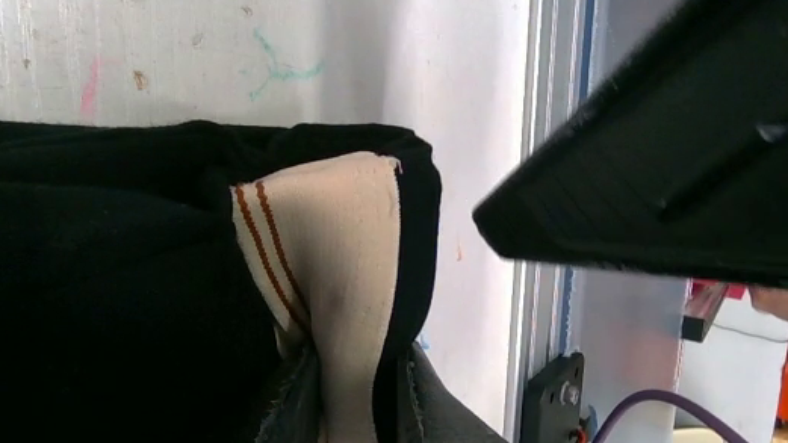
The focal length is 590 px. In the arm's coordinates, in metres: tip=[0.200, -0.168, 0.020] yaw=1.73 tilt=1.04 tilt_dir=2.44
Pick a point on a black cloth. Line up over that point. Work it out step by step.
Black cloth: at (85, 321)
Where the gripper would land: (306, 331)
Gap right in the image ≈ -0.063 m
Gap up in the image ≈ 0.024 m
Image right, in the arm's axes = (cos(yaw), sin(yaw)) = (cos(1.73), sin(1.73)) = (-0.159, 0.987)
Image up, in the arm's axes = (-sin(yaw), cos(yaw)) = (-0.987, -0.159)
Move = gap right * image right + gap up * image up = -0.063 * (-0.159, 0.987) + 0.024 * (-0.987, -0.159) = (-0.014, -0.066) m
Goal = tip + move = (0.200, -0.168) + (-0.014, -0.066) = (0.186, -0.234) m
Distance to move = sqrt((-0.014)^2 + (-0.066)^2) = 0.067 m
Lined up already (within 0.02 m)? 0.067 >= 0.02, so no
